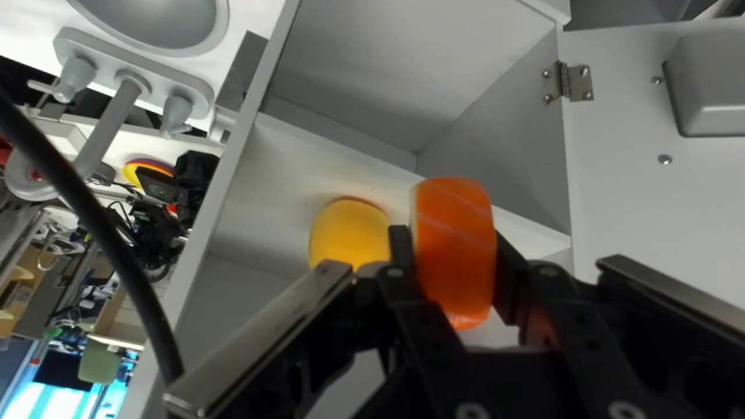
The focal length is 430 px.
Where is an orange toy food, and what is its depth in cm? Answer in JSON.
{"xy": [454, 233], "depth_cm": 14.8}
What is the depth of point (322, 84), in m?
0.558
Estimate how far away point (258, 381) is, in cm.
8.3
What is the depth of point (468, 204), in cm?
15.6
